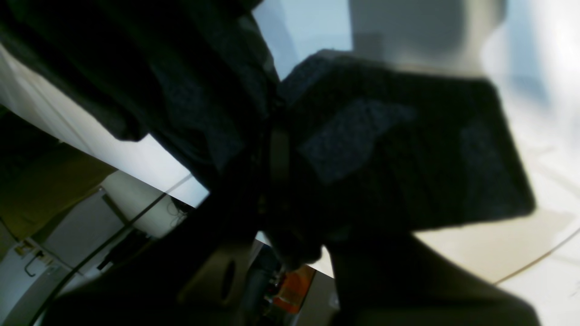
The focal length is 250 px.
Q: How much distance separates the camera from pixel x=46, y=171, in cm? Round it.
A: Approximately 87 cm
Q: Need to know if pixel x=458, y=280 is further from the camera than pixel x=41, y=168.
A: No
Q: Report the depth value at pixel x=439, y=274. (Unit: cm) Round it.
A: Approximately 5 cm
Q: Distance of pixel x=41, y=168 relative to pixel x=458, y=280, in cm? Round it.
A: Approximately 122 cm
